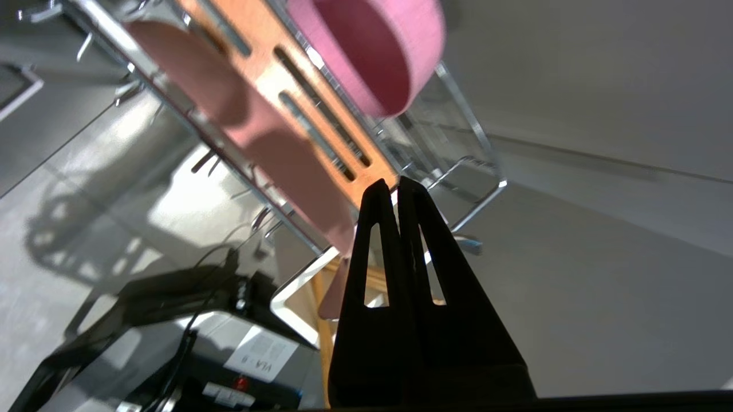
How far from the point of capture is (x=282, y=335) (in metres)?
0.695

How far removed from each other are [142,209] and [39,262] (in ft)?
0.762

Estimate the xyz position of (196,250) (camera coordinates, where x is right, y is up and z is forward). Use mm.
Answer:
(-386, -91, 847)

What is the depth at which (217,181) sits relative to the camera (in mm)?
806

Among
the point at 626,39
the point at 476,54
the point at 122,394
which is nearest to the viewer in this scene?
the point at 626,39

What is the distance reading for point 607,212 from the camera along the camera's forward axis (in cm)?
43.9

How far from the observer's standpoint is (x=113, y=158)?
2.456ft

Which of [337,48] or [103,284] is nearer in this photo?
[337,48]

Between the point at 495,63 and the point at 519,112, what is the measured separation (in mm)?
69

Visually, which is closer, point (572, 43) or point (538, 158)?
point (572, 43)

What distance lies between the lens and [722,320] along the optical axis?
398 millimetres

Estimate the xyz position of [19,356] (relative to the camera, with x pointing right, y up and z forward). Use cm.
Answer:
(-75.9, -32.2, 81.1)

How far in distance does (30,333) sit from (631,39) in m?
1.144

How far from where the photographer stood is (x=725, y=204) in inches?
12.08

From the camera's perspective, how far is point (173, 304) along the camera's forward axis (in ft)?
2.210

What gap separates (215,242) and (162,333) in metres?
0.261

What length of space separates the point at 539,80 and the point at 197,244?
75.8 centimetres

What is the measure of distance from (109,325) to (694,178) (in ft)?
2.828

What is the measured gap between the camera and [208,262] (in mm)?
861

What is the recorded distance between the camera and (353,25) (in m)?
0.278

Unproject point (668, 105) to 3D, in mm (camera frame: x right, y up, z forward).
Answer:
(240, 84, 290)

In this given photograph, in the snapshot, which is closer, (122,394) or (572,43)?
(572,43)

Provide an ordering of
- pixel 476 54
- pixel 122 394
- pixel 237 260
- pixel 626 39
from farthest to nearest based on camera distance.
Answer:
pixel 237 260
pixel 122 394
pixel 476 54
pixel 626 39
